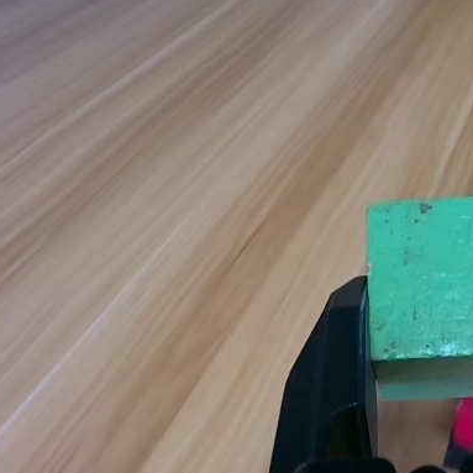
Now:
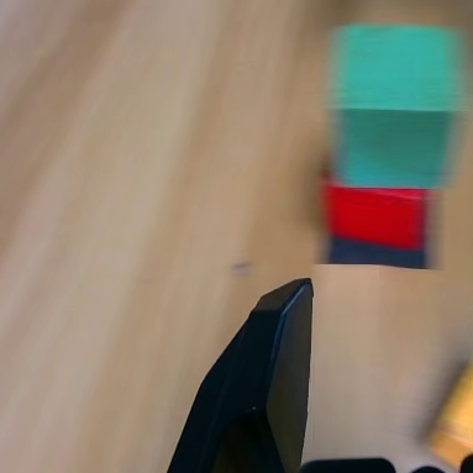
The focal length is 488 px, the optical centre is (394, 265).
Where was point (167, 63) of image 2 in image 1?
[339, 246]
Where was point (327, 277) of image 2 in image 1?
out of view
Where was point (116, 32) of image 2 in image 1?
[306, 214]
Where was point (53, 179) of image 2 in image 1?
[233, 336]
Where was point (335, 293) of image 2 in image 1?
out of view
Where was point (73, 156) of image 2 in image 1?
[251, 318]
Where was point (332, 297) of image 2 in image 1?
out of view
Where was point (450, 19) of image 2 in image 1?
out of view
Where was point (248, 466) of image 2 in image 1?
on the gripper
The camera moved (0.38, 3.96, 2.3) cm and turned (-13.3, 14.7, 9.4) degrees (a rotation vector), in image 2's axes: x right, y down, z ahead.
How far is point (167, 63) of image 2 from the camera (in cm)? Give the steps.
In image 1: (339, 246)
Lens distortion: small
Corrected for the turn = (339, 246) rotated by (13.3, -14.7, -9.4) degrees = (188, 145)
Disparity in y = 145 - 63 = 82 px
Pixels from centre = 145 - 265 = -120 px
Depth = (focal length * move down - pixels from centre * move ahead) / disparity = (488 * 3.96 - (-120) * 2.3) / 82 = (1932.48 - (-276)) / 82 = 2208.48 / 82 = 26.9 cm
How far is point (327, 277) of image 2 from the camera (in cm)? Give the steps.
In image 1: out of view, so can't triangulate
Depth: about 20.8 cm
